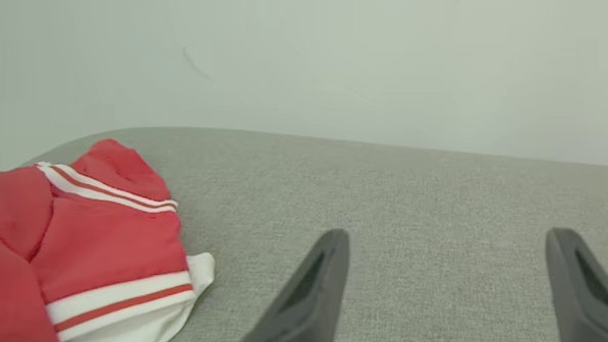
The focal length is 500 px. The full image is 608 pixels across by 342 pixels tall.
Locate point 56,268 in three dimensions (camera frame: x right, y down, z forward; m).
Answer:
(-0.108, 0.044, 0.248)

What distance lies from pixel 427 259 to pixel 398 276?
24mm

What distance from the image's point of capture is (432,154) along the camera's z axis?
43.4 centimetres

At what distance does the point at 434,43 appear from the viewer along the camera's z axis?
0.570 meters

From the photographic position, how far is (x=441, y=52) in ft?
1.874

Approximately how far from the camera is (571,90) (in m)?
0.546

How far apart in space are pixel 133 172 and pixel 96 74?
346mm

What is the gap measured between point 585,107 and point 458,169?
27.6cm

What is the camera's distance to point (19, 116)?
0.730 m

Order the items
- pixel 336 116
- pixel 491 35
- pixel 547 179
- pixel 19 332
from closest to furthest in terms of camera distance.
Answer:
pixel 19 332
pixel 547 179
pixel 491 35
pixel 336 116

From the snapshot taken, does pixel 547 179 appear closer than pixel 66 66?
Yes

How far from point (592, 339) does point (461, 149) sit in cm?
56.2

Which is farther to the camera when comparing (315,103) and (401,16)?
(315,103)

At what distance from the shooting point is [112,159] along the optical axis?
1.284 feet

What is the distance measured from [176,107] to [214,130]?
18.1 cm

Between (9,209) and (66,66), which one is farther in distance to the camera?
(66,66)

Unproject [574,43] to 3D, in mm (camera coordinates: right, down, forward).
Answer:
(310, -155, 528)

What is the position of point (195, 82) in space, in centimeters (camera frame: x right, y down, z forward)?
(-12.5, -10.5, 66.0)

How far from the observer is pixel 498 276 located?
0.831 ft

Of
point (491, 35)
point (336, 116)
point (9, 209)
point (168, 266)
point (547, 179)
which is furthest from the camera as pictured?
point (336, 116)

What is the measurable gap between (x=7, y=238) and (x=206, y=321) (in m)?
0.097

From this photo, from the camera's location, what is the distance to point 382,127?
620 millimetres

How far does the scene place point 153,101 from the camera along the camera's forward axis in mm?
680
